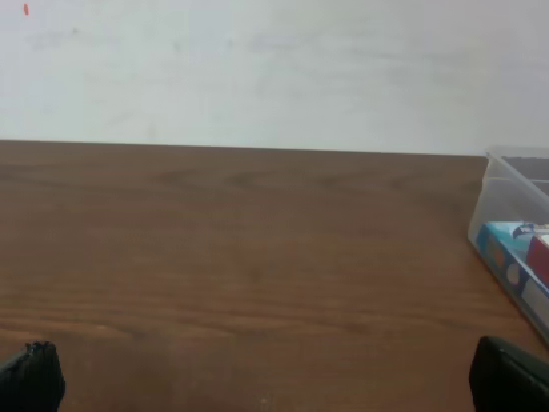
The distance between the lens and the point at (295, 142) is six hundred twenty-eight millimetres.
The distance from the camera to the point at (265, 10) is five hundred thirty-one millimetres.
The distance from the camera to the point at (408, 30) is five hundred sixty-four millimetres.
The point at (77, 402) lies at a distance from the point at (408, 30) of about five hundred forty-eight millimetres.
Of the point at (445, 210) and the point at (539, 56), the camera is farther from the point at (539, 56).
